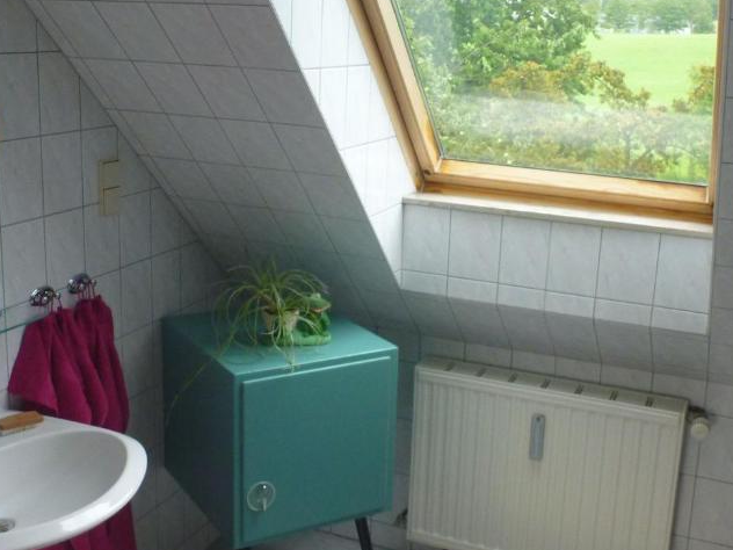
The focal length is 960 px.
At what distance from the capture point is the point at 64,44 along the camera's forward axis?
2.27m

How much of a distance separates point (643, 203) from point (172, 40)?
1.26 m

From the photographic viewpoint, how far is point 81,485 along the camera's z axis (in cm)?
221

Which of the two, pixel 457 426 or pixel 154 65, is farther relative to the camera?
pixel 457 426

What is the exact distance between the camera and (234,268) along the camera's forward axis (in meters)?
2.83

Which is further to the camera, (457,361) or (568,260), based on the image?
(457,361)

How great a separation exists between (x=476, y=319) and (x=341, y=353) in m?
0.47

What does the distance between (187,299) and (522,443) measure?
43.7 inches

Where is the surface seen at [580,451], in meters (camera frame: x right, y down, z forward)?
(0.62, 0.51, 2.84)

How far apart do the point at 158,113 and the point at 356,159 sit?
51cm

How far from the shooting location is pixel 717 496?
283 cm

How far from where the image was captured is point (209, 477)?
2.64 metres

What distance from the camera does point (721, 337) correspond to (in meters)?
2.52

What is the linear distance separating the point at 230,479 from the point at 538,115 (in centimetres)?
123

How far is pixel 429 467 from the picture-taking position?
305cm

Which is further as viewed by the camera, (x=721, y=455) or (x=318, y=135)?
(x=721, y=455)

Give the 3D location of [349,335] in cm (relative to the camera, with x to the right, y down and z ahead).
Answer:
(-5, 17, 277)

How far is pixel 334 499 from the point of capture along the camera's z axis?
2.67 metres

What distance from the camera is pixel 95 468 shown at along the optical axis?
7.28ft

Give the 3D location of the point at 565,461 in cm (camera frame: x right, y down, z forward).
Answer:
(58, 55, 287)

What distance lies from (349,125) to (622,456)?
126cm
